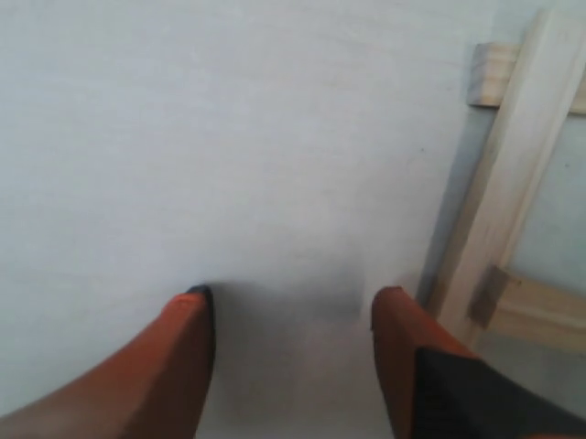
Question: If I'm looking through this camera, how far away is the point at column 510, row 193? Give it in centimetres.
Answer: Looks like 12.4 cm.

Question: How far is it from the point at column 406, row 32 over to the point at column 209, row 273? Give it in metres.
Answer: roughly 0.086 m

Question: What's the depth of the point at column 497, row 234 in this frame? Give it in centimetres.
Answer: About 12.4 cm from the camera.

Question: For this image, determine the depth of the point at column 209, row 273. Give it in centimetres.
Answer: Depth: 12.2 cm.

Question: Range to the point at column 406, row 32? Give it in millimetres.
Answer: It's about 127 mm away.

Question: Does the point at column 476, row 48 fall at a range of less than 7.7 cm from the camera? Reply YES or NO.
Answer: NO

